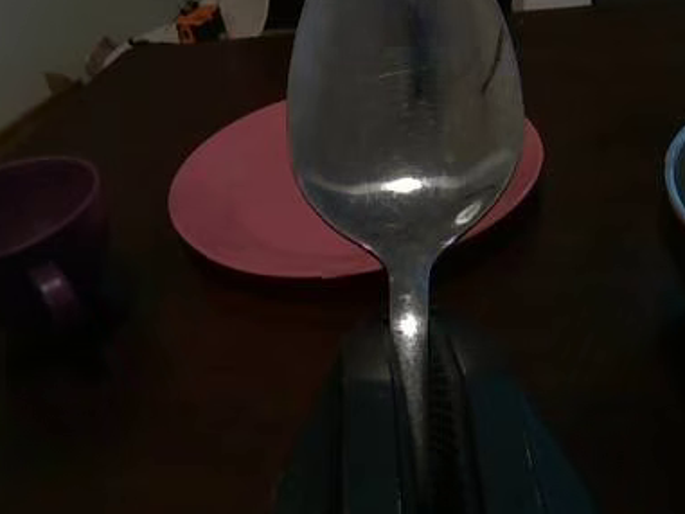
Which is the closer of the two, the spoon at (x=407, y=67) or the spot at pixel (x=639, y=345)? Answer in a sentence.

Of the spoon at (x=407, y=67) and the spot at pixel (x=639, y=345), the lower depth value goes to the spoon at (x=407, y=67).

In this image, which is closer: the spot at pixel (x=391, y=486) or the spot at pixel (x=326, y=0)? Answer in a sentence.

Between the spot at pixel (x=391, y=486) and the spot at pixel (x=326, y=0), the one closer to the camera is the spot at pixel (x=391, y=486).

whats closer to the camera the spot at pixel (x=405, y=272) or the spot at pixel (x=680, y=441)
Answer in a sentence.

Comparing how far the spot at pixel (x=405, y=272) and the spot at pixel (x=680, y=441) are from the camera, the nearer is the spot at pixel (x=405, y=272).

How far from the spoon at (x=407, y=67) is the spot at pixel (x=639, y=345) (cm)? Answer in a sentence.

The 3D distance between the spot at pixel (x=639, y=345) and the spoon at (x=407, y=67) comes to 19.9 centimeters.

